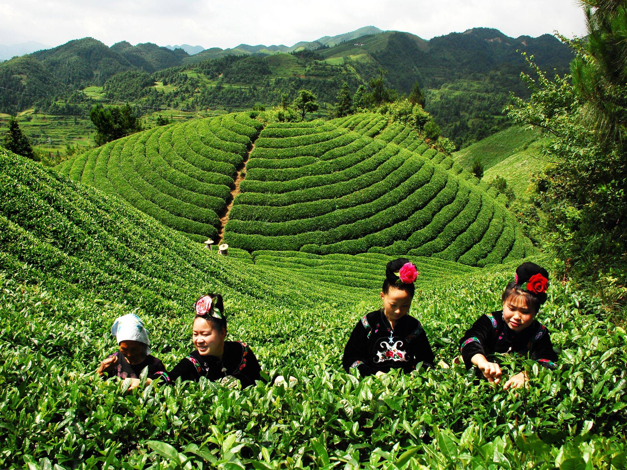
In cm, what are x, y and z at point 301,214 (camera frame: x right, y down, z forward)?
(-88, -151, 2625)

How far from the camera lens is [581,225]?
8.93 m

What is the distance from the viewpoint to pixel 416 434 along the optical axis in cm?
257

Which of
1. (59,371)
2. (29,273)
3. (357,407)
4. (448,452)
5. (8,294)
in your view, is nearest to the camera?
(448,452)

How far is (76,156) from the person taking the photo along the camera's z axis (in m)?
34.6

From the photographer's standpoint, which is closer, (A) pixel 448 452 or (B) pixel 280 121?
(A) pixel 448 452

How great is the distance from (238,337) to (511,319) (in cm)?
459

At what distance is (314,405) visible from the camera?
2.67 meters

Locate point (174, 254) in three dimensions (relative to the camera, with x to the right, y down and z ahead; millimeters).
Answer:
(-4398, 622, 11414)

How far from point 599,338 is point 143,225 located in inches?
462

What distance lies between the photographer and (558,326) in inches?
178

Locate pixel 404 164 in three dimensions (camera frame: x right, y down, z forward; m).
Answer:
(7.97, -6.20, 31.70)

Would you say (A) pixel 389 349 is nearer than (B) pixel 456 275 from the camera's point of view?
Yes

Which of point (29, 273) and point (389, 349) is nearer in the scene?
point (389, 349)

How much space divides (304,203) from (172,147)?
13452 mm

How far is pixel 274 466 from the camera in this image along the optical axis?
79.1 inches

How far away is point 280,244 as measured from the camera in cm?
2470

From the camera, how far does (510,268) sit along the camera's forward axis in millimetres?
11300

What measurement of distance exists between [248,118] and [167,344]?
31.2m

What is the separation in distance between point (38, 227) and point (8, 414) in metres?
7.31

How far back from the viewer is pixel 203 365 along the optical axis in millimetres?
3258

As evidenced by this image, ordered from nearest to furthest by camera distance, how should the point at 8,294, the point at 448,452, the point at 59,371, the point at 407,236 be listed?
the point at 448,452, the point at 59,371, the point at 8,294, the point at 407,236

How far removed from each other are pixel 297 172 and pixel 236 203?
5.51 meters
